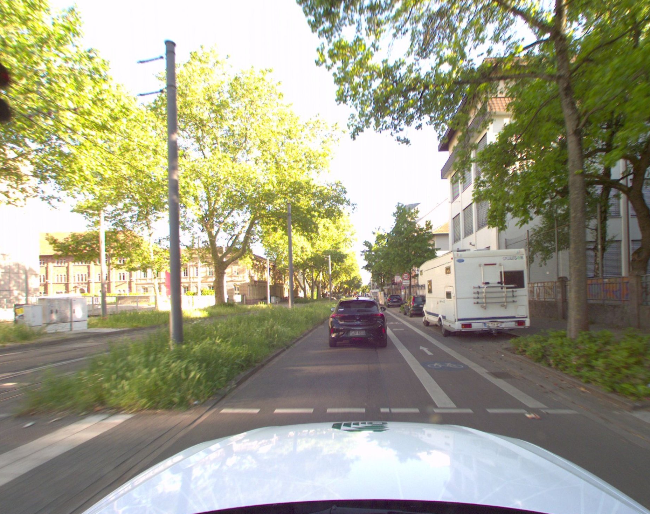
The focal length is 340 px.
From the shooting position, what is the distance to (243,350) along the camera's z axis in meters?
7.10

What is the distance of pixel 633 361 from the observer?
197 inches

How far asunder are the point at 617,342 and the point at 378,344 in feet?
17.6

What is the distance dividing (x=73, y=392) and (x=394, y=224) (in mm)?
27138

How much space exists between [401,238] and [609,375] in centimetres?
2415

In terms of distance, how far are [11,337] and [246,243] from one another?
21281 millimetres

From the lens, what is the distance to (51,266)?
3075 inches

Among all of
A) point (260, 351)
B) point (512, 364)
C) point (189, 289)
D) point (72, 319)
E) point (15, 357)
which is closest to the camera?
point (512, 364)

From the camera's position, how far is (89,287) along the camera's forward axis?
251 feet

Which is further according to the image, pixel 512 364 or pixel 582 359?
pixel 512 364

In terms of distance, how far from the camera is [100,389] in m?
5.06

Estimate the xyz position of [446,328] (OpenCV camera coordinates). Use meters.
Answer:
(4.14, 2.39, 11.01)

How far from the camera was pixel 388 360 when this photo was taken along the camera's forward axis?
791cm

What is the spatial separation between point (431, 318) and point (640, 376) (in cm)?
887

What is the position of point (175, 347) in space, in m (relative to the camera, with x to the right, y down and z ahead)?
(-2.96, 1.80, 6.97)

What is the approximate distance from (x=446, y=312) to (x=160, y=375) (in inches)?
337

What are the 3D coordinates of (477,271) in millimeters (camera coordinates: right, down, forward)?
(4641, 420, 9926)

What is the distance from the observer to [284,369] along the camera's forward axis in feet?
23.4

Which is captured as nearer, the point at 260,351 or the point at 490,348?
the point at 260,351

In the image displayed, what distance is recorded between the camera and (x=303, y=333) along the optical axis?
41.6 ft

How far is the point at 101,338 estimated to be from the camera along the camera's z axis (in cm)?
1488

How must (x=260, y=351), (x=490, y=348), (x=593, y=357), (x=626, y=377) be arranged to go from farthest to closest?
(x=490, y=348)
(x=260, y=351)
(x=593, y=357)
(x=626, y=377)
